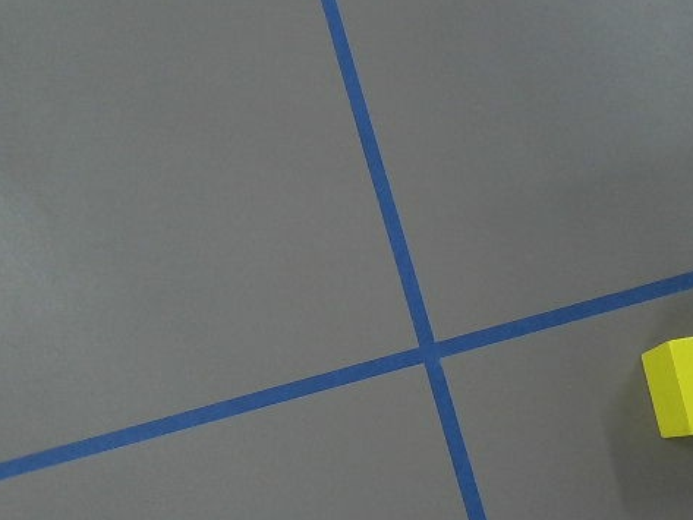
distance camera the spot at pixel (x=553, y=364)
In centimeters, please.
40.5 centimeters
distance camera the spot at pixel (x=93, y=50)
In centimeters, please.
49.5 centimeters
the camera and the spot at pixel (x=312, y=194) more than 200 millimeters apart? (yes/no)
Yes
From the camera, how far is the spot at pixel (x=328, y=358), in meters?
0.420 meters
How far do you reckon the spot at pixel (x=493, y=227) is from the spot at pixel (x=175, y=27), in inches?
10.4 inches
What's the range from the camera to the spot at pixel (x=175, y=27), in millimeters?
493 millimeters
